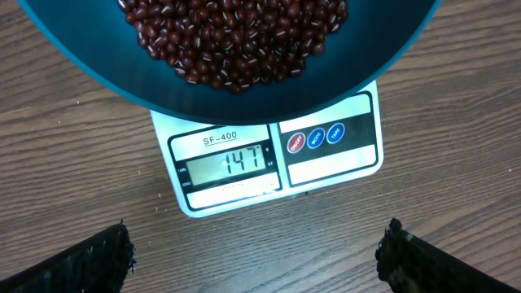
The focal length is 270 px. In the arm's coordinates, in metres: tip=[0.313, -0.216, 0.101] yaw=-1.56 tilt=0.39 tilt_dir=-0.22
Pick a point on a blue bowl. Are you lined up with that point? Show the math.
Blue bowl: at (85, 27)
Where the gripper would land: (248, 184)
Gap right in the image ≈ -0.071 m
Gap up in the image ≈ 0.082 m
Image right, in the arm's axes = (cos(yaw), sin(yaw)) = (cos(-1.56), sin(-1.56)) = (0.011, -1.000)
Image up, in the arm's axes = (-sin(yaw), cos(yaw)) = (1.000, 0.011)
Move = gap right * image right + gap up * image up = -0.071 * (0.011, -1.000) + 0.082 * (1.000, 0.011) = (0.081, 0.072) m
Goal = tip + move = (0.313, -0.216) + (0.081, 0.072) = (0.394, -0.144) m
Length of the move = sqrt(0.081^2 + 0.072^2) = 0.108 m
Lined up (within 0.02 m)? 0.108 >= 0.02, so no
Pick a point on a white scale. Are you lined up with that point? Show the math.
White scale: at (239, 166)
Where the gripper would land: (248, 184)
Gap right in the image ≈ -0.007 m
Gap up in the image ≈ 0.013 m
Image right, in the arm's axes = (cos(yaw), sin(yaw)) = (cos(-1.56), sin(-1.56)) = (0.011, -1.000)
Image up, in the arm's axes = (-sin(yaw), cos(yaw)) = (1.000, 0.011)
Move = gap right * image right + gap up * image up = -0.007 * (0.011, -1.000) + 0.013 * (1.000, 0.011) = (0.013, 0.007) m
Goal = tip + move = (0.313, -0.216) + (0.013, 0.007) = (0.326, -0.209) m
Length of the move = sqrt(0.013^2 + 0.007^2) = 0.015 m
Lined up (within 0.02 m)? 0.015 < 0.02, so yes
